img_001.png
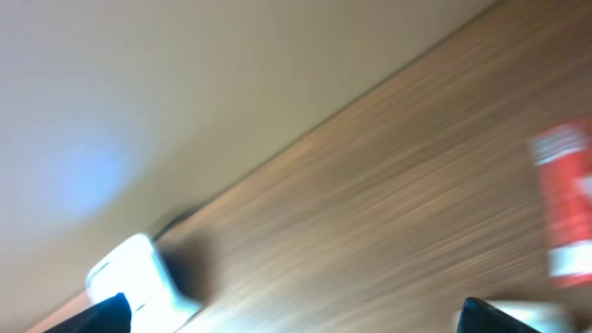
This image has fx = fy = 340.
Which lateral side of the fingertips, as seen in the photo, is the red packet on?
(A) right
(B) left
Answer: (A) right
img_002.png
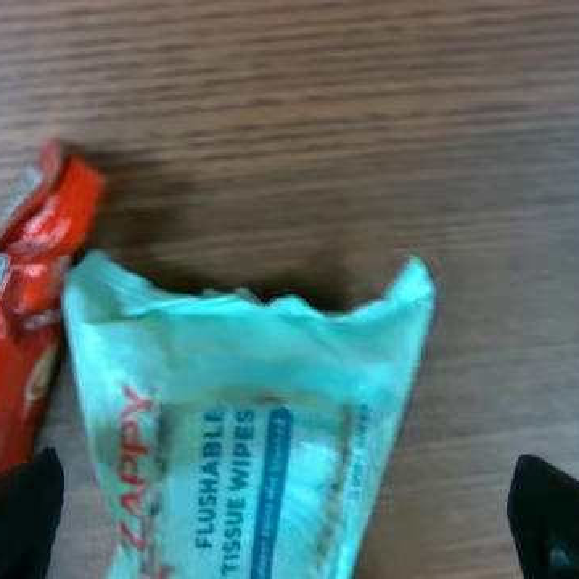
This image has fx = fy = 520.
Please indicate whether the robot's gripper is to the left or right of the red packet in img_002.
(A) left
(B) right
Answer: (B) right
